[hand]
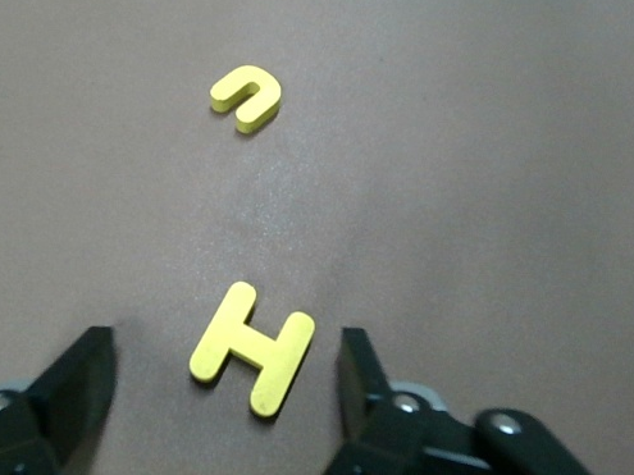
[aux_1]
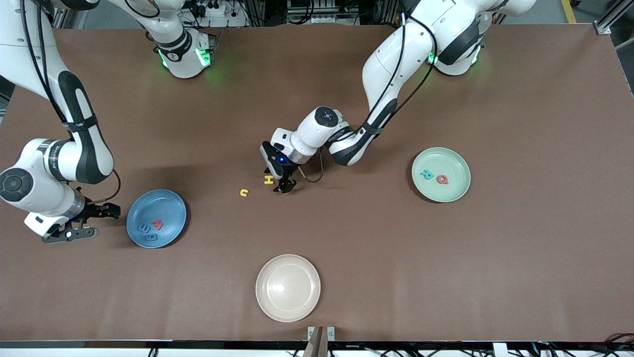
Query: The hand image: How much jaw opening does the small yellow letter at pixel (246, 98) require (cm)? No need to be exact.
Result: 3 centimeters.
